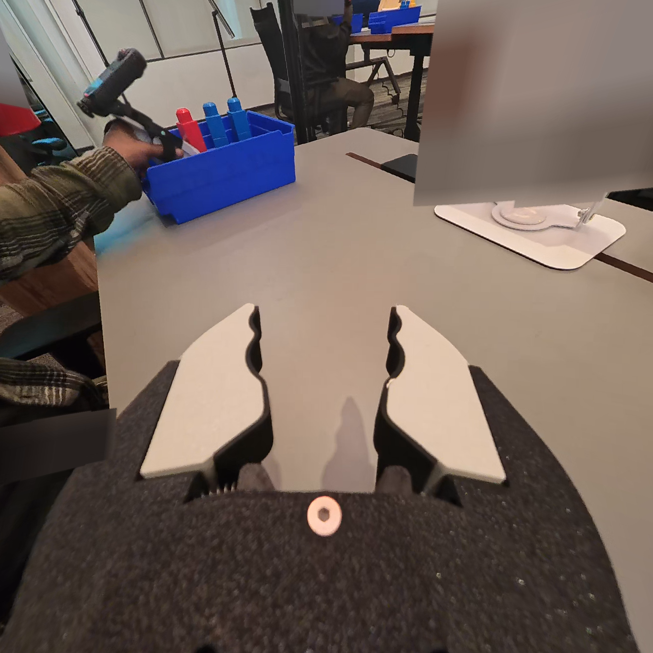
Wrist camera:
Q1. Which one is deeper in the image, pixel (x=31, y=275) or the grey bench near (x=353, y=247)?
A. pixel (x=31, y=275) B. the grey bench near (x=353, y=247)
A1. A

Q2. Estimate the camera's range to pixel (x=529, y=307).
A. 31.2 centimeters B. 15.9 centimeters C. 8.1 centimeters
A2. A

Q3. How much farther into the scene does pixel (x=156, y=44) lie than pixel (x=178, y=268)?
A. 78.3 centimeters B. 312.6 centimeters C. 124.2 centimeters D. 197.1 centimeters
A3. B

Q4. is pixel (x=282, y=434) closer than 15 centimeters to the camera
A. No B. Yes
A4. A

Q5. Which of pixel (x=431, y=429) and pixel (x=272, y=174) is at the front, depth-wise?
A. pixel (x=431, y=429) B. pixel (x=272, y=174)
A5. A

